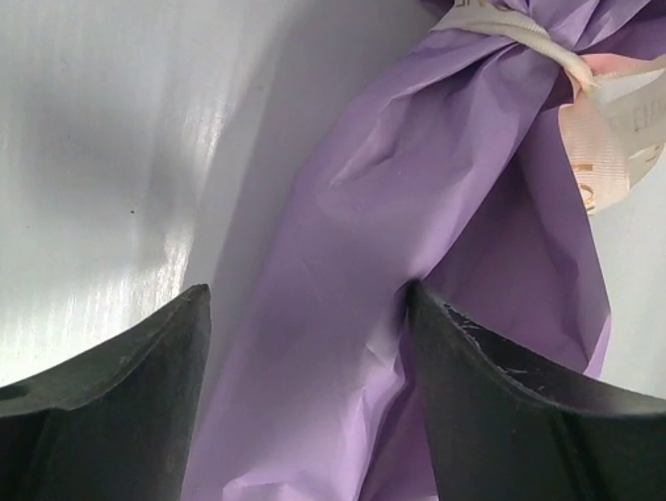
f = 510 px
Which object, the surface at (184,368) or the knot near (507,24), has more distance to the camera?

the knot near (507,24)

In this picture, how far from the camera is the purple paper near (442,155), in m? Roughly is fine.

around 0.15 meters

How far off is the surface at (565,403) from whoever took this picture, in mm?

around 69 millimeters

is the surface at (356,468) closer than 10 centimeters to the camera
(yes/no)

no

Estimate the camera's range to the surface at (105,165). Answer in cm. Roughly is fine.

around 15 centimeters

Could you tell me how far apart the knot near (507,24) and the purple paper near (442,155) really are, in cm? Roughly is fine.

around 4 centimeters

